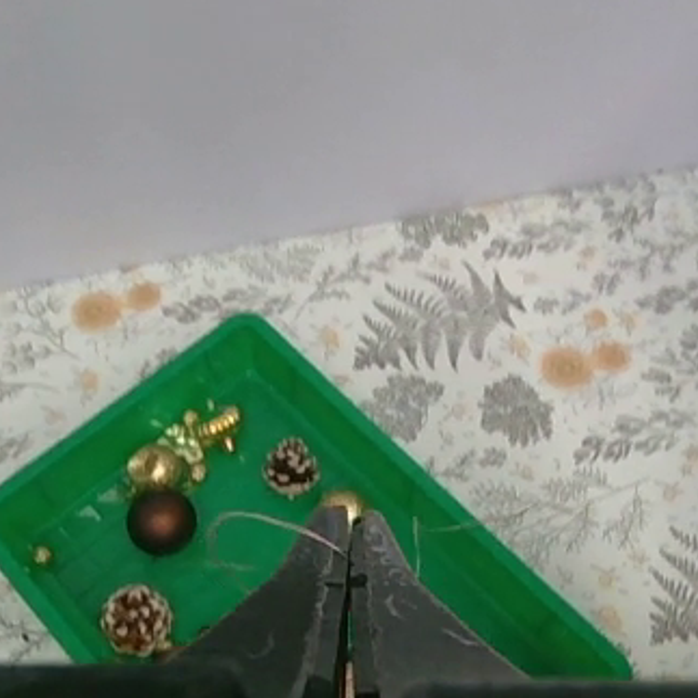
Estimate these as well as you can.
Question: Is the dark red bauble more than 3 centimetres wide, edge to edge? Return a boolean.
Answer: true

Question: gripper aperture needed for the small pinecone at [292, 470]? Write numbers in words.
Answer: four centimetres

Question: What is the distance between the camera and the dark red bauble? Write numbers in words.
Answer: fifty-seven centimetres

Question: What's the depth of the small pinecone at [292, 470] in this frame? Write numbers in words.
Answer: sixty centimetres

